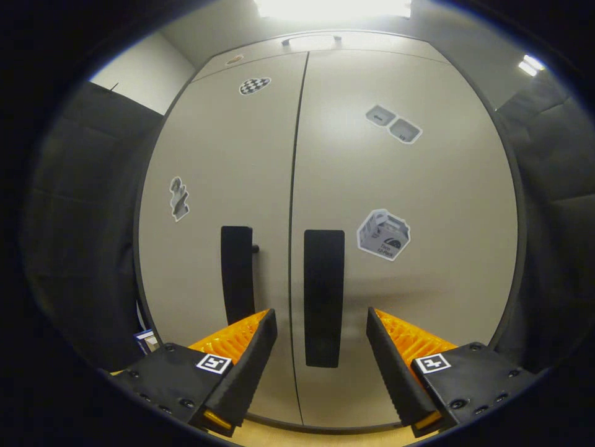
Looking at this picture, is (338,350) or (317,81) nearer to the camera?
(338,350)

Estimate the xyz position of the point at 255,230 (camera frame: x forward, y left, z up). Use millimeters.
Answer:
(197, 42, -8)

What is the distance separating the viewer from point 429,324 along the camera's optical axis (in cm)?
14.2

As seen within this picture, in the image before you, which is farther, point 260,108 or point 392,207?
point 260,108

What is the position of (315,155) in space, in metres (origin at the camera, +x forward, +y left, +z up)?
(0.187, -0.017, 0.077)

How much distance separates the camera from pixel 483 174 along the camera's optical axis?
0.444 ft

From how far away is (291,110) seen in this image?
7.86 inches

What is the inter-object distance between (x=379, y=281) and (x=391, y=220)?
64mm

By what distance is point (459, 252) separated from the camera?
0.463 feet

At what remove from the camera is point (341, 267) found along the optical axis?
0.143 meters

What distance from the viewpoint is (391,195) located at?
6.48 inches

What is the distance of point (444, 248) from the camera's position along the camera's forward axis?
14.6 centimetres

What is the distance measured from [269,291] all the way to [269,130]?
7.76 inches

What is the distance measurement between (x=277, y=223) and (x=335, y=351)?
0.146 m

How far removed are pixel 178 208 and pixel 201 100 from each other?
216 millimetres

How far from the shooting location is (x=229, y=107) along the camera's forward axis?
0.746ft

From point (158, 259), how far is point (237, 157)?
0.665 feet

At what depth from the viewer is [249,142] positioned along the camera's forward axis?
8.24 inches

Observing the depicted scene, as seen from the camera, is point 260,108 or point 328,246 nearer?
point 328,246

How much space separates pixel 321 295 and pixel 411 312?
0.313 ft

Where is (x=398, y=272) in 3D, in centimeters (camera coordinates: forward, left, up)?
(15.8, -9.0, -5.0)
